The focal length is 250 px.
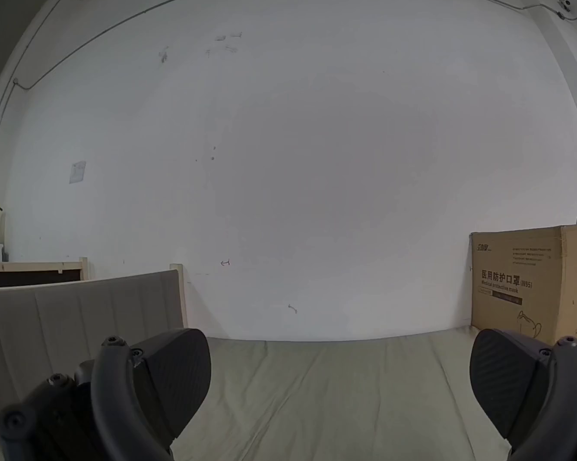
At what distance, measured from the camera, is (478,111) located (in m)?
1.040

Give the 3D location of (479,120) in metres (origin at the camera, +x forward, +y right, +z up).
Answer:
(1.037, 1.093, 0.657)

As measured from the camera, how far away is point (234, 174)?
1.235 m

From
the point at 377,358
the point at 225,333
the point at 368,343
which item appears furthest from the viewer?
the point at 225,333

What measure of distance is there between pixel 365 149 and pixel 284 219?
20.93 inches

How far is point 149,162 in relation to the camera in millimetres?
1330

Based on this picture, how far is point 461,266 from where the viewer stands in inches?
40.37

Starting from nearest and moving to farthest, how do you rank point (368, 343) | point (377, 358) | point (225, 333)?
point (377, 358), point (368, 343), point (225, 333)

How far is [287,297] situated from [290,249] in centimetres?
23.3

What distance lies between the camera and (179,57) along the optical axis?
4.494ft

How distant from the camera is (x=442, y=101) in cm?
108.0

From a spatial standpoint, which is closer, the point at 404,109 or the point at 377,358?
the point at 377,358

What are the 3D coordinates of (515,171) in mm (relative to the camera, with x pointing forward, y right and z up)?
(984, 1313, 343)

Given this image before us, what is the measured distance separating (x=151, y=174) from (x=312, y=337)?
1.264m

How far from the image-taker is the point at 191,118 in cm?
130.3

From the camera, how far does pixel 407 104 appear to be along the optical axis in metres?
1.114

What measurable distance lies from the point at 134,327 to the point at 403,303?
119.0 cm

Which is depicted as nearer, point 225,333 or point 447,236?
point 447,236

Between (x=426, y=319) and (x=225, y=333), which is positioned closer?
(x=426, y=319)

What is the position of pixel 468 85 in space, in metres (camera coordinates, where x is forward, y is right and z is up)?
(1.055, 1.077, 0.919)

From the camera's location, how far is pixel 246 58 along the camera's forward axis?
128.0cm

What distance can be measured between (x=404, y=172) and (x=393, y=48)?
0.849 metres

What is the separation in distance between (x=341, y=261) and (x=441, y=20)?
6.190 feet
